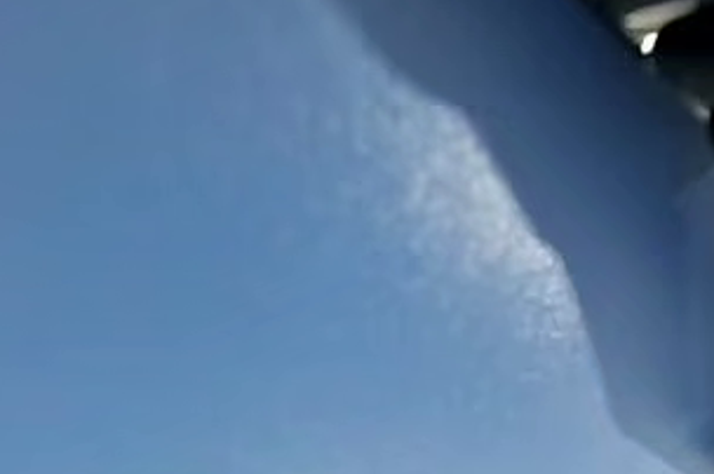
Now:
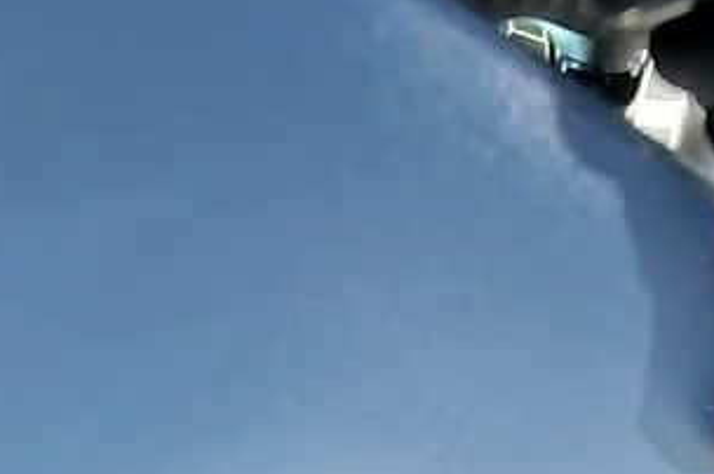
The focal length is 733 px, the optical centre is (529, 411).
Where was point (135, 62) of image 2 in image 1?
out of view
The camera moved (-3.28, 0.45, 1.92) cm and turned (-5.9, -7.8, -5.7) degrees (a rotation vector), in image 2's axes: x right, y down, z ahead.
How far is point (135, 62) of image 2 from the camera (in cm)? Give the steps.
In image 1: out of view, so can't triangulate
Depth by eye ≈ 5.1 cm
